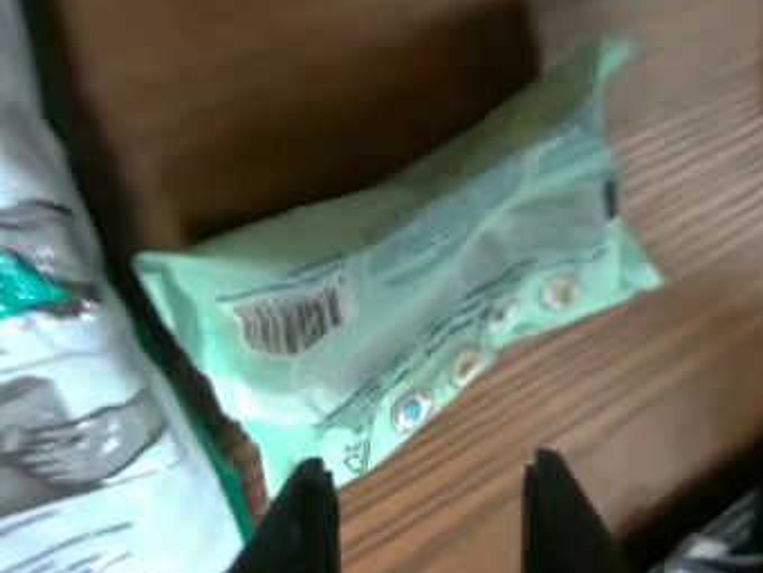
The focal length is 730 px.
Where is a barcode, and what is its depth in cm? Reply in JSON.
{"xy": [286, 322], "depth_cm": 14.7}
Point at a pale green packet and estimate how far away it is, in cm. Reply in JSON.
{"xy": [342, 311], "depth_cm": 15.3}
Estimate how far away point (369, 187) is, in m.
0.177
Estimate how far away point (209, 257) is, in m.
0.141
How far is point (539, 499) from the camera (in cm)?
7.7
